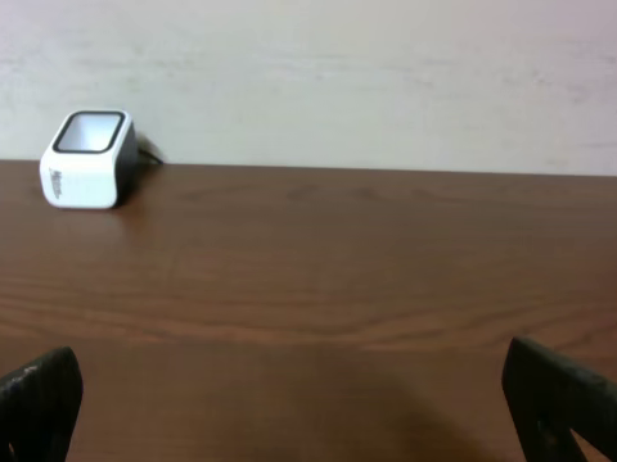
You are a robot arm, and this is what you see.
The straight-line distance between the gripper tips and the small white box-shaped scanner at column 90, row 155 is 449 mm.
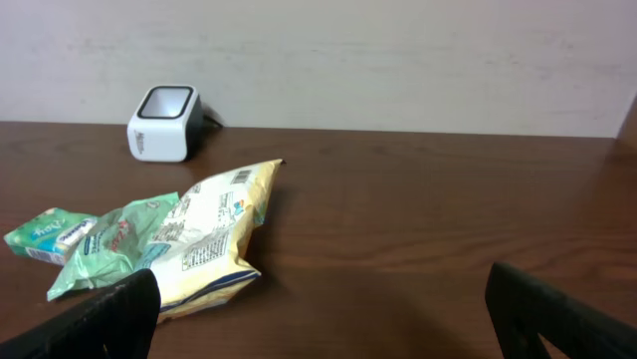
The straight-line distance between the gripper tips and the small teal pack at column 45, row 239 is 335 mm.
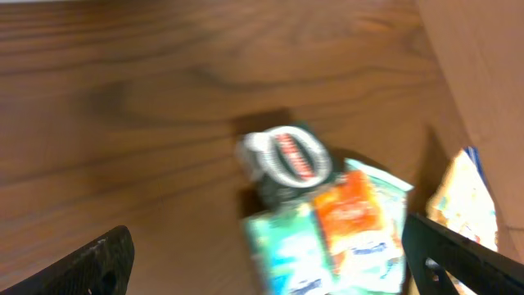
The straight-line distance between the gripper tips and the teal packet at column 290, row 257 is 118 mm.
